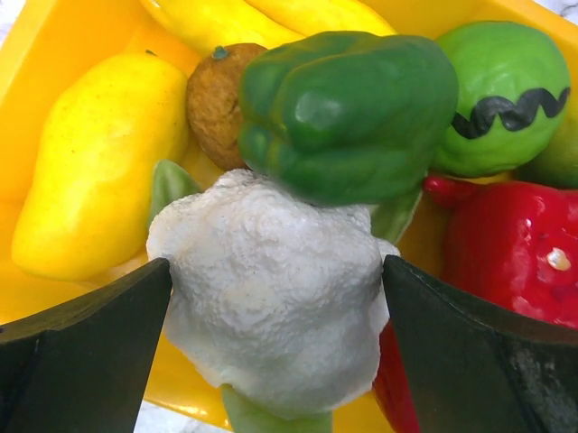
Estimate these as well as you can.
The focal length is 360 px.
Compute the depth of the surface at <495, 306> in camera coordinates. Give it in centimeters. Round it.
9 cm
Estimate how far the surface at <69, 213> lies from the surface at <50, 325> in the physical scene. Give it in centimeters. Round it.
9 cm
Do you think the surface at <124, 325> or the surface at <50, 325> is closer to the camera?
the surface at <50, 325>
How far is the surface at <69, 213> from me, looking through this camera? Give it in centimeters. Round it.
15 cm
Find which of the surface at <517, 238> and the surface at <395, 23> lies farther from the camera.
the surface at <395, 23>
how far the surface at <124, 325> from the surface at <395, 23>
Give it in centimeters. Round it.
21 cm
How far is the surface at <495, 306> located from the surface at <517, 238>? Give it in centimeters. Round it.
7 cm
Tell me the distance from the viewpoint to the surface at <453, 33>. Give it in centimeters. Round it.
17 cm
